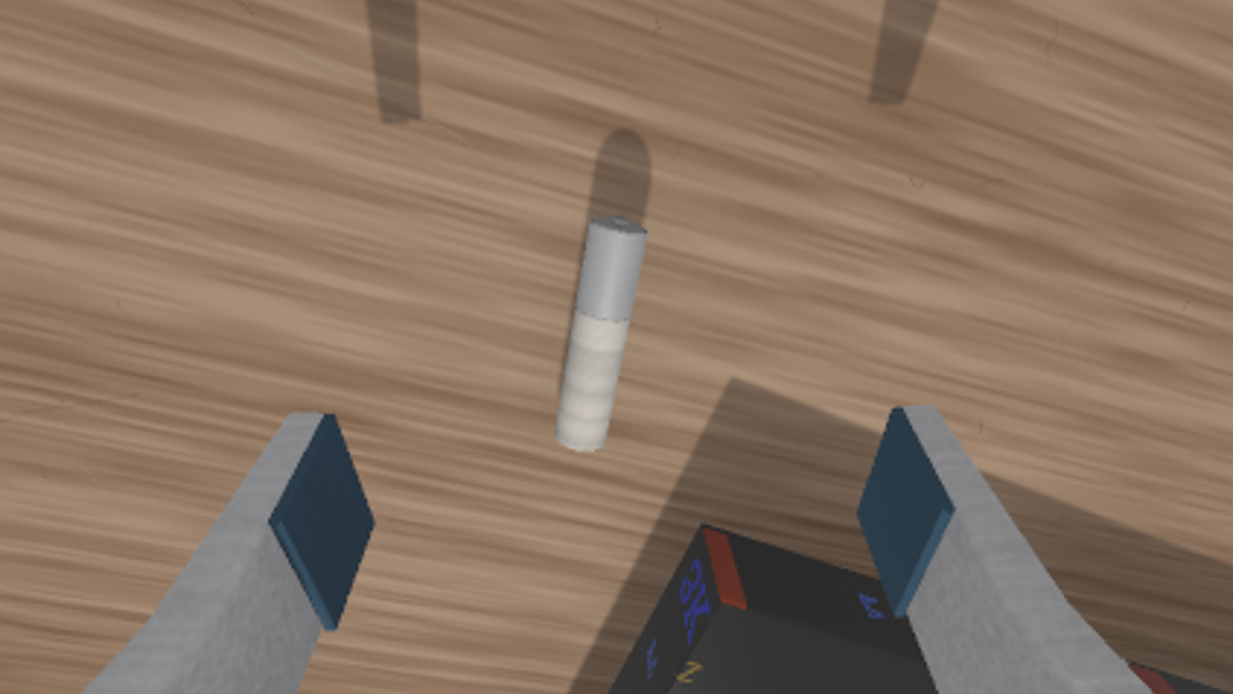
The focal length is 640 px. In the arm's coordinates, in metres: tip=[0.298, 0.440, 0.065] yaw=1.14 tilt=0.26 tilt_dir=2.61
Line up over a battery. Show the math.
Battery: pixel (599, 330)
Where the gripper would land: (613, 377)
Offset right in the image: about -0.002 m
Offset up in the image: about 0.010 m
Image right, in the arm's axes = (cos(yaw), sin(yaw)) = (cos(1.14), sin(1.14)) = (0.418, 0.909)
Image up, in the arm's axes = (-sin(yaw), cos(yaw)) = (-0.909, 0.418)
Move = offset right * image right + offset up * image up = -0.002 * (0.418, 0.909) + 0.010 * (-0.909, 0.418) = (-0.010, 0.002) m
Target = tip + move = (0.298, 0.440) + (-0.010, 0.002) = (0.288, 0.442) m
Distance to move = sqrt((-0.010)^2 + 0.002^2) = 0.010 m
Lined up already (within 0.02 m)? 0.010 < 0.02, so yes
